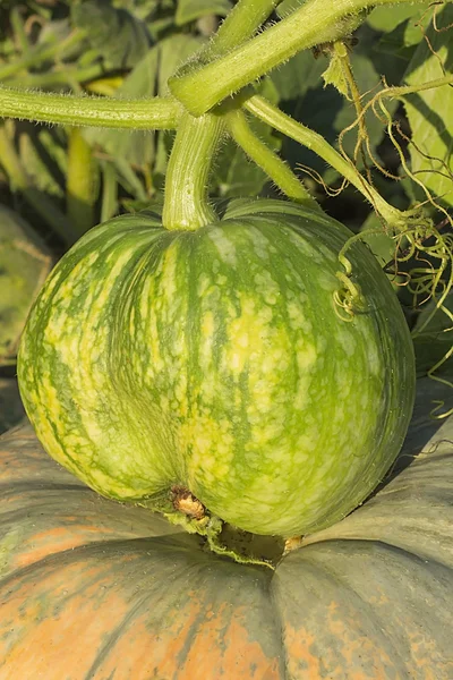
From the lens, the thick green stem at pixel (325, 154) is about 662 millimeters away.
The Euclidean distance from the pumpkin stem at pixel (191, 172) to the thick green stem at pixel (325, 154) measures 68 millimeters.
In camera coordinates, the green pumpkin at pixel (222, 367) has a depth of 599 millimeters.
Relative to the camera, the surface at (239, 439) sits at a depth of 605 millimeters.
